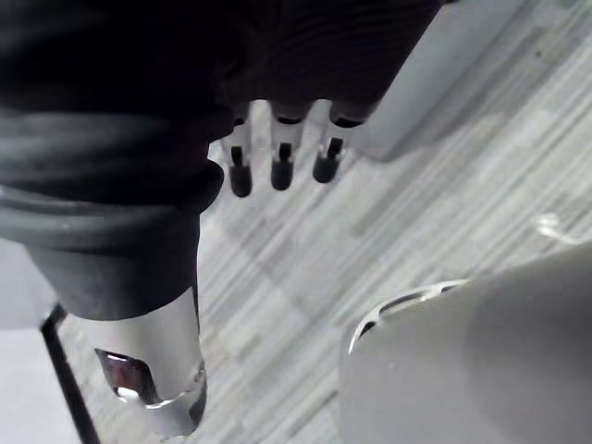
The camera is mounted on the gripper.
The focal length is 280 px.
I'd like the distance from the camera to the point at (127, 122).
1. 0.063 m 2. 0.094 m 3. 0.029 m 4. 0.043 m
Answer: 4. 0.043 m
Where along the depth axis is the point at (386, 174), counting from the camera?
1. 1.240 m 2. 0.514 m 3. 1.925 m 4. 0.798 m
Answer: 2. 0.514 m
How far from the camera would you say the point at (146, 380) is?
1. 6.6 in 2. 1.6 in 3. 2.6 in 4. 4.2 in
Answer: 3. 2.6 in
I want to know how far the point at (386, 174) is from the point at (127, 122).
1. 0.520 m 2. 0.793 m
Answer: 1. 0.520 m
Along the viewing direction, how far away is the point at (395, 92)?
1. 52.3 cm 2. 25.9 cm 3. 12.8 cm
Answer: 1. 52.3 cm
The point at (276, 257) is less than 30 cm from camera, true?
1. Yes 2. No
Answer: 2. No
